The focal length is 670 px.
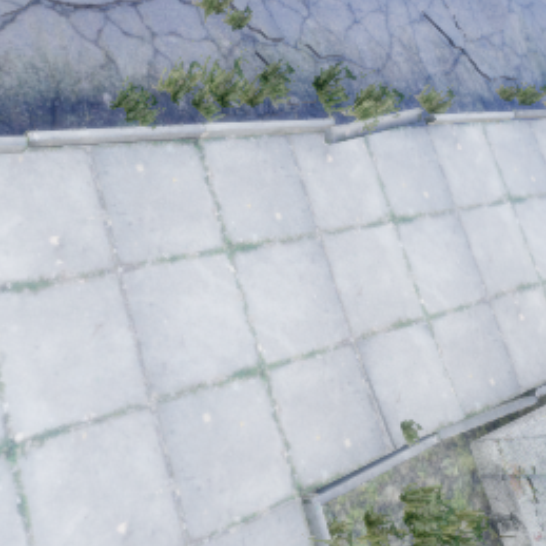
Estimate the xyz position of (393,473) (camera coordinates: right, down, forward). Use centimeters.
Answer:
(101, 168, 594)

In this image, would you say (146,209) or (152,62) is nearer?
(146,209)

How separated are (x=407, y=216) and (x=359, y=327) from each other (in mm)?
1443

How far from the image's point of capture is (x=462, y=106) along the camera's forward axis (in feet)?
26.2

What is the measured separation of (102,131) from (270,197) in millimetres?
1644

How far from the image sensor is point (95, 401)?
15.2 ft

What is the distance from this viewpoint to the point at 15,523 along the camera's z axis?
13.7 feet

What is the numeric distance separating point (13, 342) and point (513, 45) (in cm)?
758

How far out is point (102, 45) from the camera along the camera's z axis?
17.7 feet

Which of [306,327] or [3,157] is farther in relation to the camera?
[306,327]

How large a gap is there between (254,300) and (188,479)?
4.90ft

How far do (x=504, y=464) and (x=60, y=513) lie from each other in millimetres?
3927

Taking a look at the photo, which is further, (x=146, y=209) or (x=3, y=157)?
(x=146, y=209)

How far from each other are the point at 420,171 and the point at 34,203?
4151 mm

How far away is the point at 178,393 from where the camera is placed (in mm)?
5001

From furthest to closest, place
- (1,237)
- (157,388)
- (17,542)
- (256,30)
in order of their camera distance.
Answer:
(256,30) → (157,388) → (1,237) → (17,542)

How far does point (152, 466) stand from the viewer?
4.76m

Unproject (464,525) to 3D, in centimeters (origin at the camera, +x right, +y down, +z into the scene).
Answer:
(168, 221, 624)

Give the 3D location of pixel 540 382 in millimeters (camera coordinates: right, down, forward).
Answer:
(2805, 1124, 7379)

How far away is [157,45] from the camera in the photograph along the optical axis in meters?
5.70

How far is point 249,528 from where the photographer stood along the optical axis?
5.06m

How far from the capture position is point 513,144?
834 centimetres

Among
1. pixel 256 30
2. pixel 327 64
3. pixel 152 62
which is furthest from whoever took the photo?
pixel 327 64
